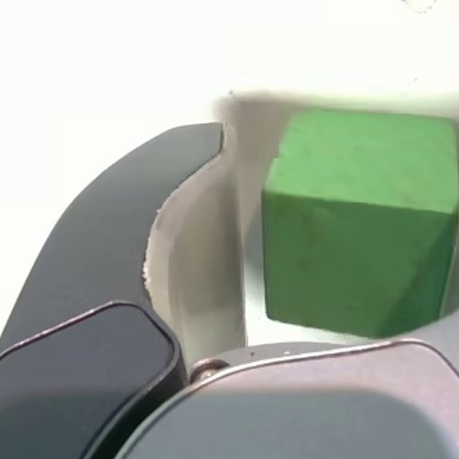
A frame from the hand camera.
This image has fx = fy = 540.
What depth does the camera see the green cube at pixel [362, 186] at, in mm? Close to 109 mm.
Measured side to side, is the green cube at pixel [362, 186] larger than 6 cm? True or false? False.
